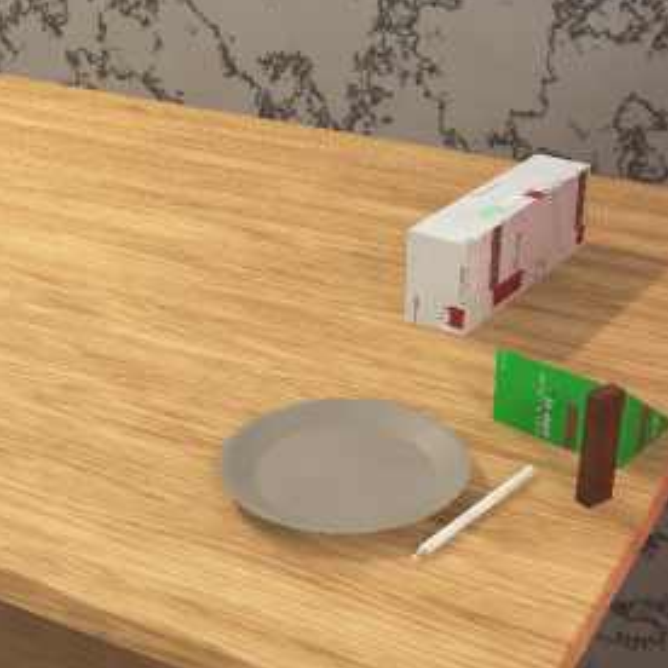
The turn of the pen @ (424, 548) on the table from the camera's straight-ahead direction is 42°.
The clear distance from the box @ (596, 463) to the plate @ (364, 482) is 0.08 m.
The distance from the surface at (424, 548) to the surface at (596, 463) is 0.14 m.
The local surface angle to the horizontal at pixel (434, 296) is 90°.
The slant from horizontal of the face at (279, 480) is 0°.
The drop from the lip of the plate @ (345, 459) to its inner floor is 0.01 m.
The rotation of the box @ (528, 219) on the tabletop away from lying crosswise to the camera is 55°.
